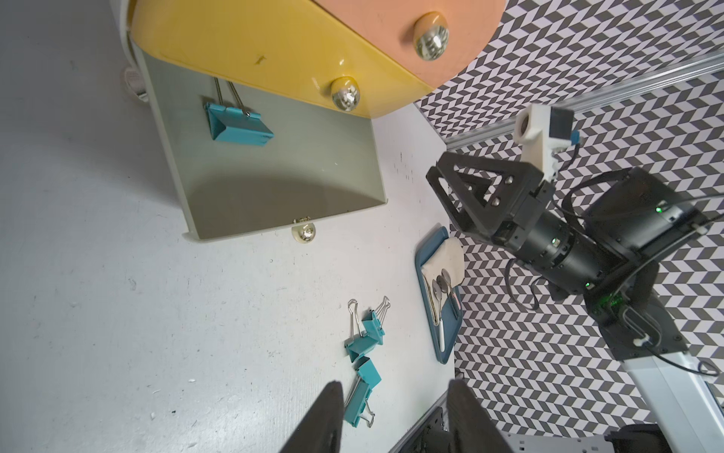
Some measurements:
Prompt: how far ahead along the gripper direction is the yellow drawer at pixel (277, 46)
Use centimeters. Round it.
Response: 11 centimeters

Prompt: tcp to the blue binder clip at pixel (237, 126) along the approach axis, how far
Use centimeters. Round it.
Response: 18 centimeters

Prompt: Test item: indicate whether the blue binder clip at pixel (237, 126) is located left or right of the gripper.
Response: Left

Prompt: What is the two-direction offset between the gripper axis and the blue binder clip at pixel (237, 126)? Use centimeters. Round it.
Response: 13 centimeters to the left, 7 centimeters up

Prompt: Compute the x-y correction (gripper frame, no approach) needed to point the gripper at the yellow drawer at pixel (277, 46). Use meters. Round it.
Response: 0.06 meters to the left, 0.12 meters up

